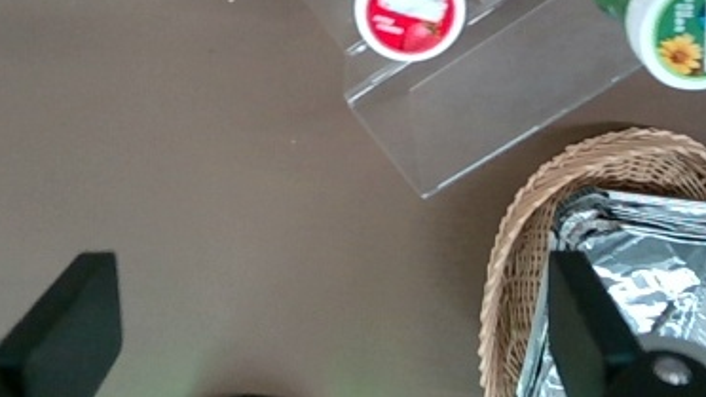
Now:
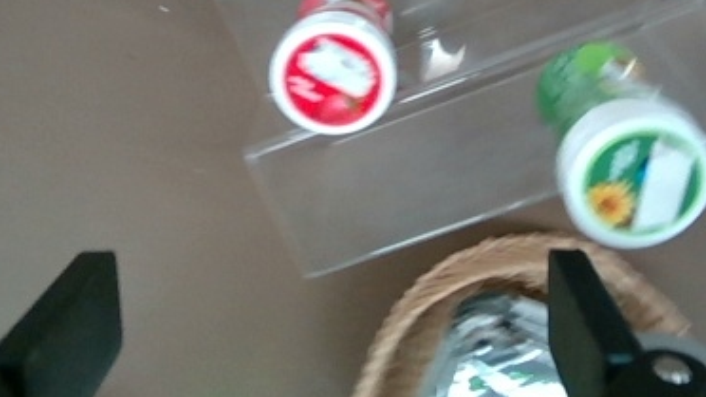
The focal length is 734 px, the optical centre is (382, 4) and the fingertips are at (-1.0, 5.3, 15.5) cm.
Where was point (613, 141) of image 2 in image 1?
out of view
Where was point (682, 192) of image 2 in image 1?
out of view
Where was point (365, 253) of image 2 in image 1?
[469, 165]
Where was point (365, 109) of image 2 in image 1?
[444, 30]
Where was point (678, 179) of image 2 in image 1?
out of view
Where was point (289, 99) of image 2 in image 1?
[376, 37]
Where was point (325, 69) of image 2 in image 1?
[402, 2]
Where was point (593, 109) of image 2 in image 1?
out of view
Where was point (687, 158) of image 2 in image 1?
out of view
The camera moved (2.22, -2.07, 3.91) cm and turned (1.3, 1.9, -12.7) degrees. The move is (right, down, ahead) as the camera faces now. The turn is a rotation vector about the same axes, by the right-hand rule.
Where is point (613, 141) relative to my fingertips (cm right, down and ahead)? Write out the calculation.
Match in image 1: out of view, so can't triangulate
Estimated depth ≈ 26.6 cm
Right of the camera = (x - centre x) × depth / focal length = (613 - 382) × 26.6 / 734 = 8.4 cm
Down from the camera = (y - centre y) × depth / focal length = (141 - 4) × 26.6 / 734 = 5.0 cm
From the fingertips = (right, down, depth) - fingertips = (8.4, 5.0, 26.6) - (-1.0, 5.3, 15.5) = (9.4, -0.3, 11.1) cm
If I closed now, would that point be between the fingertips? no
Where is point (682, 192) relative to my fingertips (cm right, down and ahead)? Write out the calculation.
Match in image 1: out of view, so can't triangulate
Estimated depth ≈ 27.0 cm
Right of the camera = (x - centre x) × depth / focal length = (682 - 382) × 27.0 / 734 = 11.0 cm
Down from the camera = (y - centre y) × depth / focal length = (192 - 4) × 27.0 / 734 = 6.9 cm
From the fingertips = (right, down, depth) - fingertips = (11.0, 6.9, 27.0) - (-1.0, 5.3, 15.5) = (12.0, 1.6, 11.5) cm
If I closed now, would that point be between the fingertips? no
